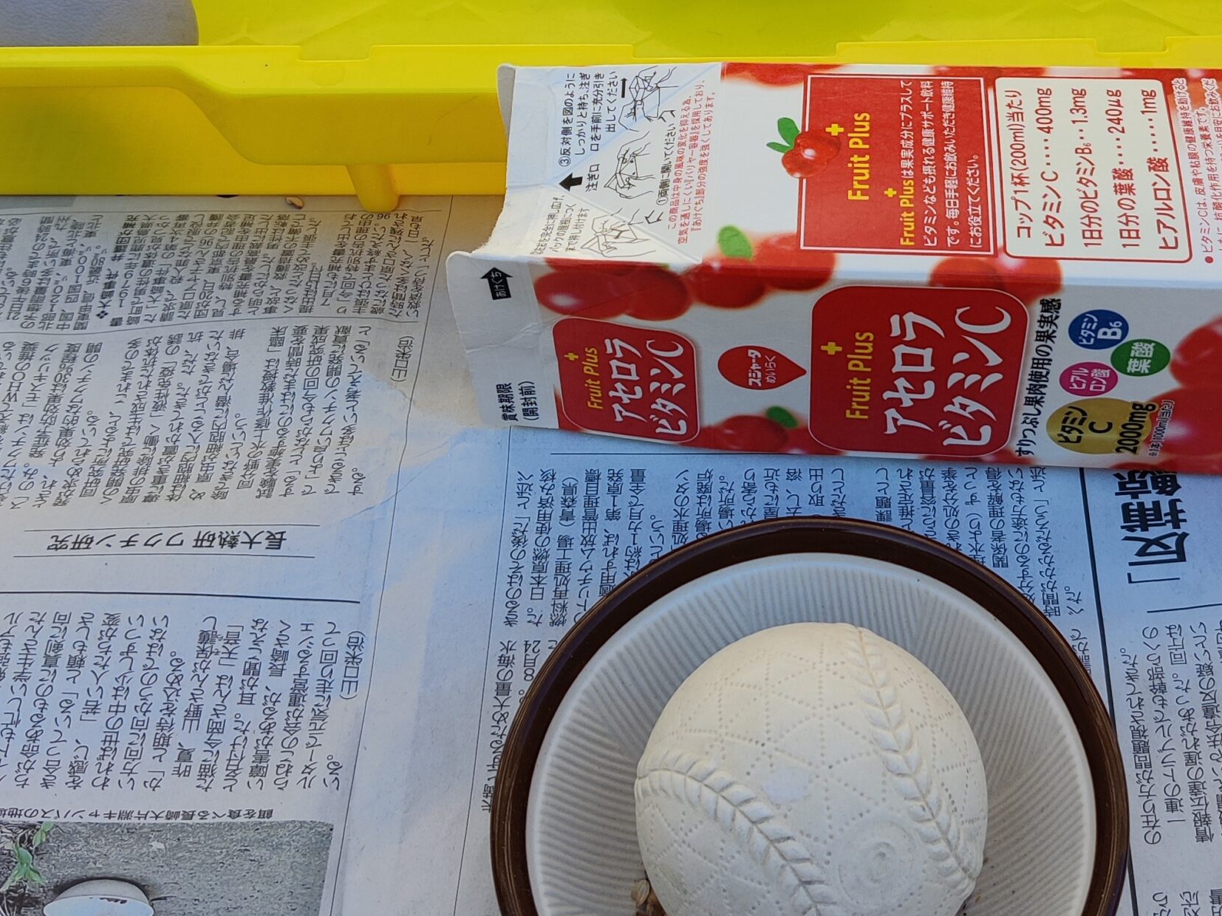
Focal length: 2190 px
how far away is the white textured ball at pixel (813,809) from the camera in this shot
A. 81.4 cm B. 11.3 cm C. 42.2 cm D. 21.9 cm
C
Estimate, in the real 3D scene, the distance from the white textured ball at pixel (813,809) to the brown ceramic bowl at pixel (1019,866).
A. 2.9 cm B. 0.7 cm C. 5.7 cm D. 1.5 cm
C
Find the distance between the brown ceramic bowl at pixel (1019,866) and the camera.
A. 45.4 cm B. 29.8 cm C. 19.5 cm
A
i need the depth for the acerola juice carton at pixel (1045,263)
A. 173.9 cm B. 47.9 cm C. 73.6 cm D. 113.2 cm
B
